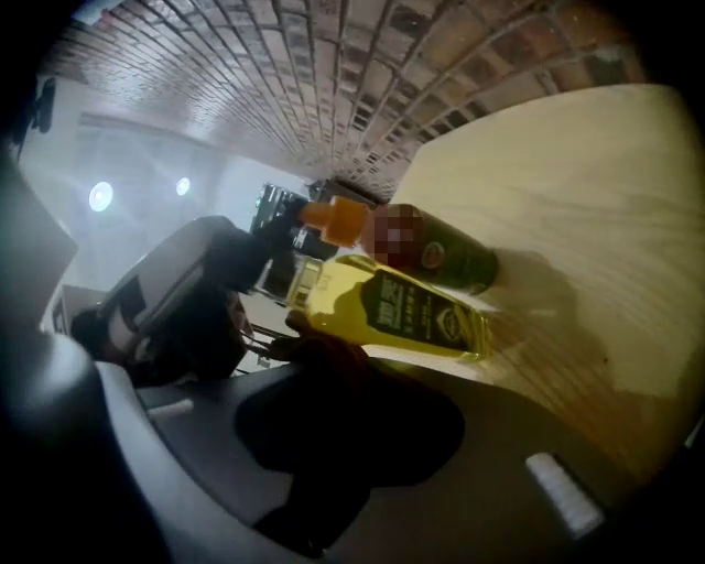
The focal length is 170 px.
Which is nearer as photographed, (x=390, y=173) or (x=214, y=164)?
(x=390, y=173)

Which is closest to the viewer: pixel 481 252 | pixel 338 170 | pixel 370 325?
pixel 370 325

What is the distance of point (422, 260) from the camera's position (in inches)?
3.76

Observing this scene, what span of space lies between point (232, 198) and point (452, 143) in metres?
5.58

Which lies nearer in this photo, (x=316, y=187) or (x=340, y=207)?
(x=340, y=207)

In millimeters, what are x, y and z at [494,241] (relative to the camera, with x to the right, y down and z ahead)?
(144, -35, 139)

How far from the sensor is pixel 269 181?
13.194 feet

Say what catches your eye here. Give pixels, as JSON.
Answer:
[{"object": "dark label", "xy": [397, 313]}, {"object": "dark crumpled cloth", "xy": [310, 336]}]

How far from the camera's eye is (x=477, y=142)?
192 millimetres

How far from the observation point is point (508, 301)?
0.11 meters

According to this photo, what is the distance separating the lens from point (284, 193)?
436.5 cm

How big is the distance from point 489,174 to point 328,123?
658 mm

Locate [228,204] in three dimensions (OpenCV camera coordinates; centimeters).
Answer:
(-364.6, -209.3, 396.3)

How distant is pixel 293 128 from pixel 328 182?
103.2 centimetres

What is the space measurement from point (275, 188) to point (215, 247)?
530.8 centimetres

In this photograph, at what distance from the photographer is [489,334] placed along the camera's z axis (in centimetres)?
11.9

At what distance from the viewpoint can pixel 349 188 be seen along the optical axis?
6.334 ft

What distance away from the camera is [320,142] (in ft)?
2.60
